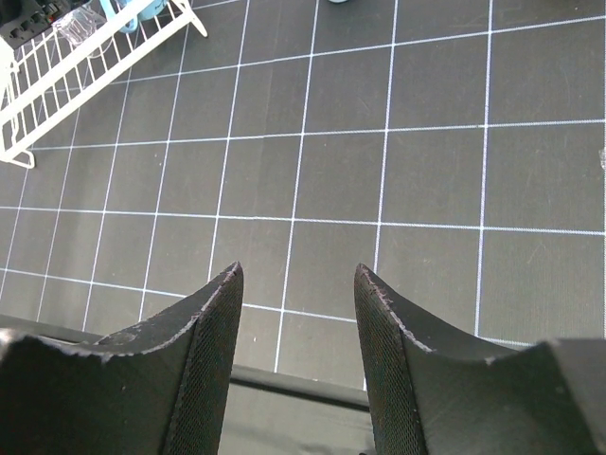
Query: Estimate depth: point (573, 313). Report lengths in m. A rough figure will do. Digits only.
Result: 0.33
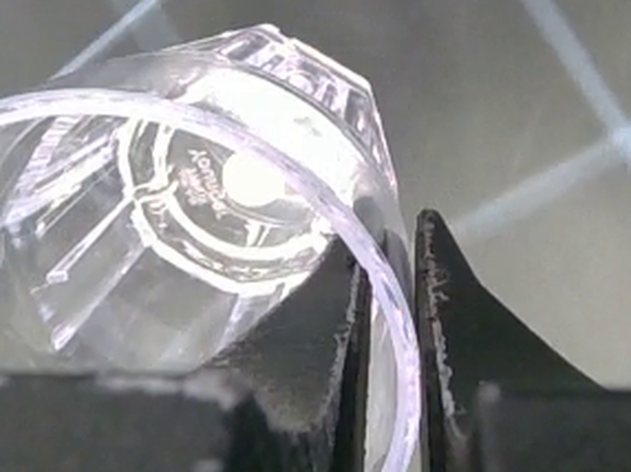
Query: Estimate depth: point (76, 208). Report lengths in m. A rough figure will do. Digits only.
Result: 0.17
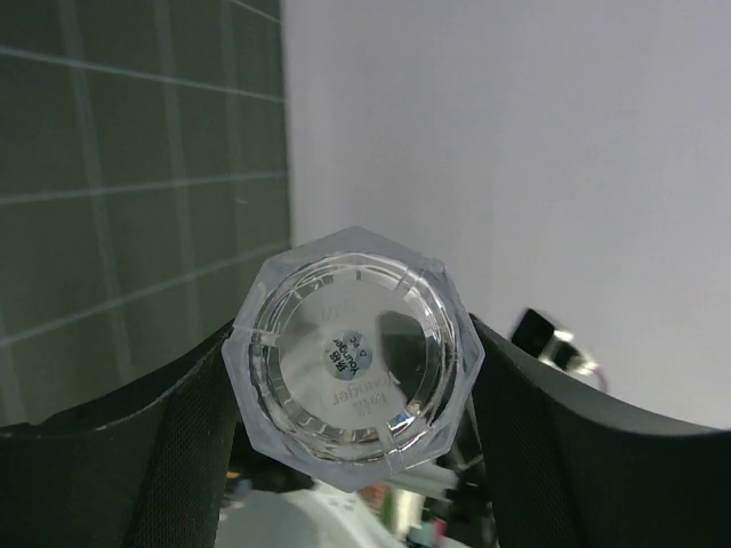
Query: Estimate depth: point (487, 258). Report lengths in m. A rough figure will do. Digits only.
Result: 0.71
